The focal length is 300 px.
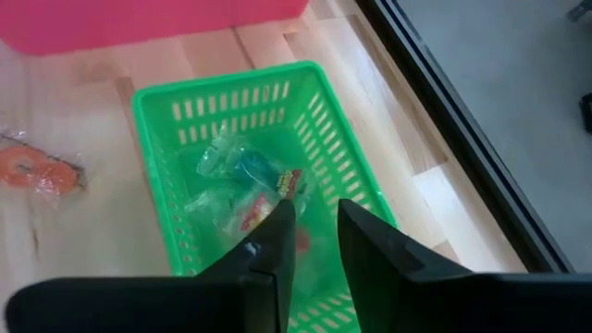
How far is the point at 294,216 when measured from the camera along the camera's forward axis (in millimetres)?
92

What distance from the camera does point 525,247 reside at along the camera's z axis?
234 millimetres

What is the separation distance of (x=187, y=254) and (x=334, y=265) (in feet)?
0.320

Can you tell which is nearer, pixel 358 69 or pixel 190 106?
pixel 190 106

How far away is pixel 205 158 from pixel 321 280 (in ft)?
0.361

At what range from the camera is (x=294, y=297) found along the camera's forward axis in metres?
0.184

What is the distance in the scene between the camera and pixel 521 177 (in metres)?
1.399

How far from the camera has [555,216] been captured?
4.460 feet

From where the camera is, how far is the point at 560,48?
1.872m

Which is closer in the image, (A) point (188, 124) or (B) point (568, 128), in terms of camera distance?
(A) point (188, 124)

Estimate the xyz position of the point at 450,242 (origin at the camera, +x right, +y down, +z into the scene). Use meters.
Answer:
(0.120, 0.060, 0.230)

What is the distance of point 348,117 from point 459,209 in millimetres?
117

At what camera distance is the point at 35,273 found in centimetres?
16.4

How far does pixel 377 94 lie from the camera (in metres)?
0.271

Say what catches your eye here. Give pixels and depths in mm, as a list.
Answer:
- green basket (231, 176): 204 mm

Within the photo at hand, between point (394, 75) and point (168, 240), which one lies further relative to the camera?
point (394, 75)

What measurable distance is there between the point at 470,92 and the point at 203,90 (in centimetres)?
170.2

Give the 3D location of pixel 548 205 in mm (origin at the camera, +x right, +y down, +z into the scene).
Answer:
(1170, 187, 1374)
